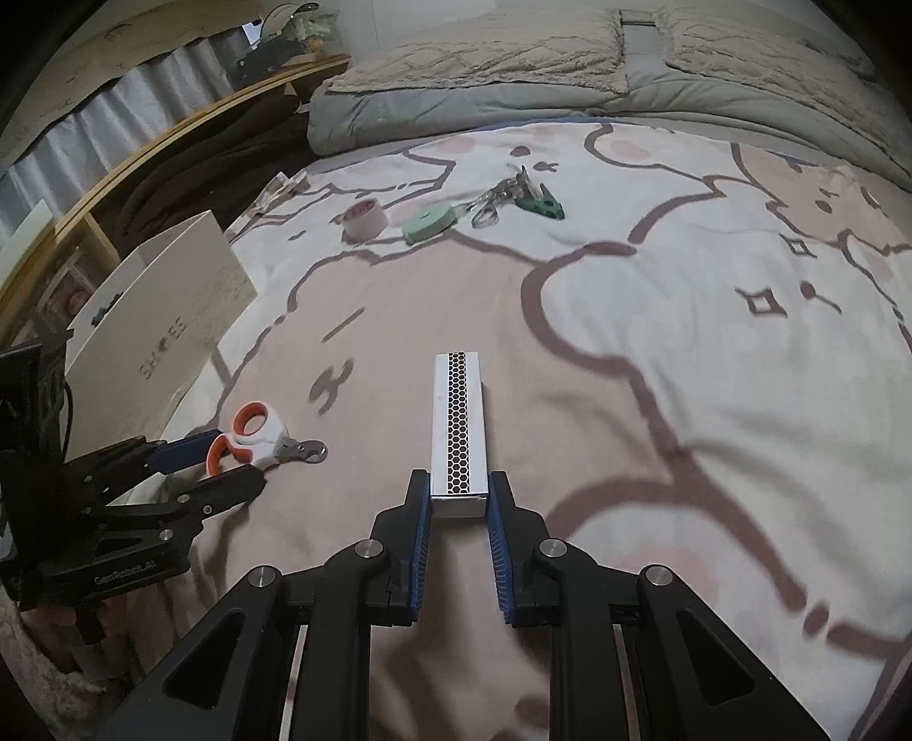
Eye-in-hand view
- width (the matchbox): 0.019m
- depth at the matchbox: 0.125m
